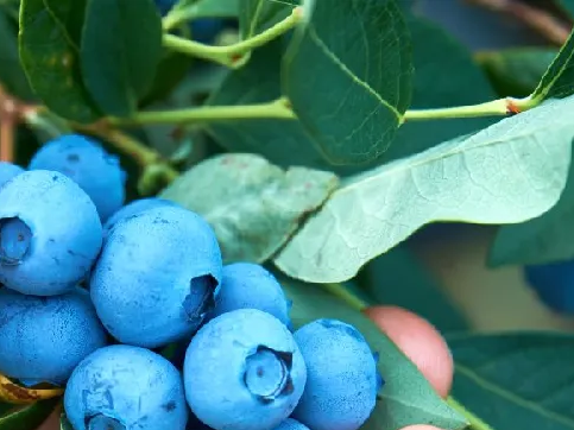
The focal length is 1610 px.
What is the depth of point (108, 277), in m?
0.18
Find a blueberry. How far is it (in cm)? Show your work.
Position in the image: (157, 277)
Opposite edges: (123, 342), (191, 212)
Size in the image = √((191 − 123)² + (342 − 212)²) = 147 px
Physical size ≈ 1.6 cm
Distance = focal length × physical size / size in the image = 1610 × 1.6 / 147 = 17.5 cm
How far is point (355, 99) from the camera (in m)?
0.18
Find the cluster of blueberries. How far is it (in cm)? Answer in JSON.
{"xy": [158, 339], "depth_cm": 18.0}
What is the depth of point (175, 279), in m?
0.18
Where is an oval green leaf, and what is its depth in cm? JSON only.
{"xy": [443, 191], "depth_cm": 18.4}
